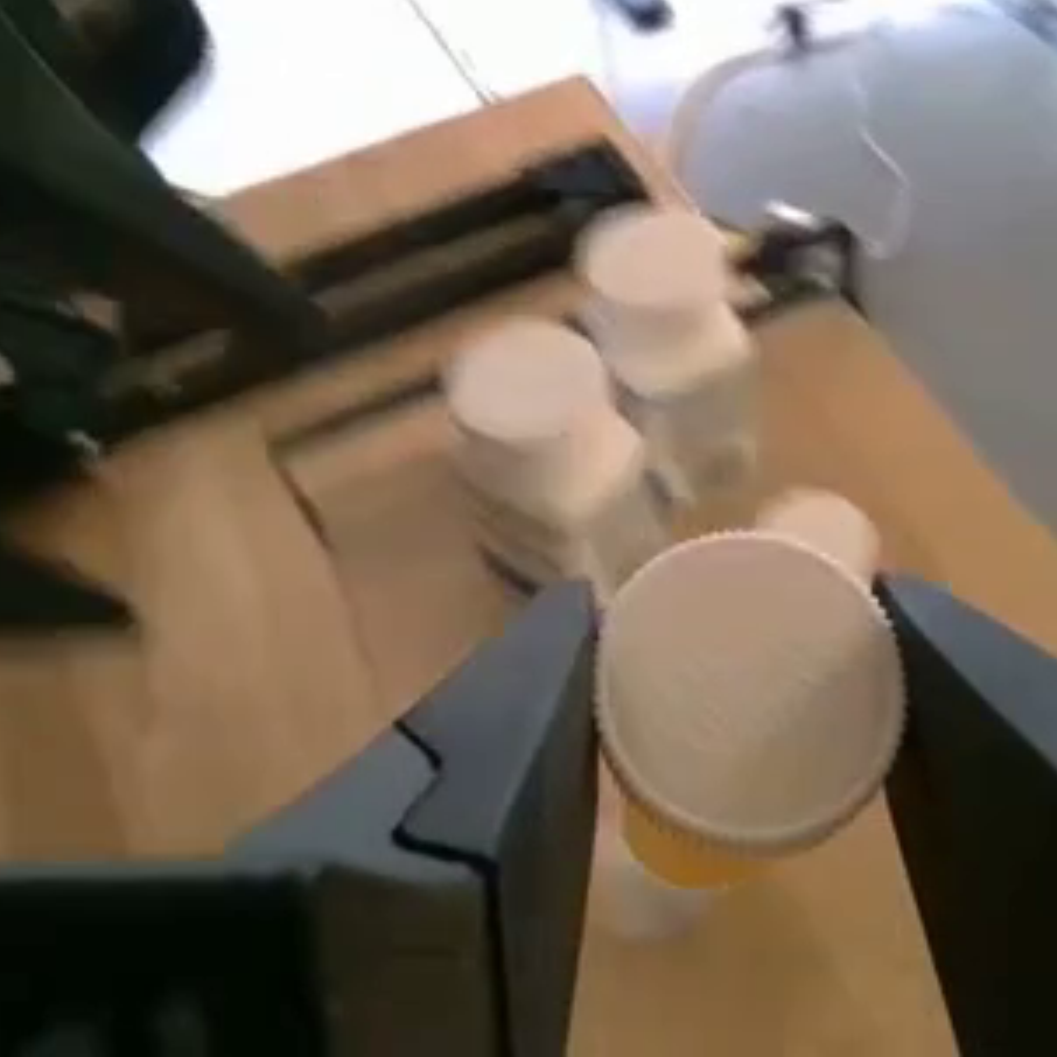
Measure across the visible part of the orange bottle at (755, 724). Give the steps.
Real span ≈ 2.7 cm
Endpoints: (709, 537), (788, 856)
Span in pixels = √((788 - 709)² + (856 - 537)²) = 329 px
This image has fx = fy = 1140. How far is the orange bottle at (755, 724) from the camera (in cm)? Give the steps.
Distance from the camera = focal length × real span / span in pixels = 1140 × 2.7 / 329 = 9.4 cm
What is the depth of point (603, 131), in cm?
71.7
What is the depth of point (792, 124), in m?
2.112
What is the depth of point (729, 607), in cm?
9.7
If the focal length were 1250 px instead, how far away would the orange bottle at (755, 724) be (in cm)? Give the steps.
Distance from the camera = focal length × real span / span in pixels = 1250 × 2.7 / 329 = 10.3 cm
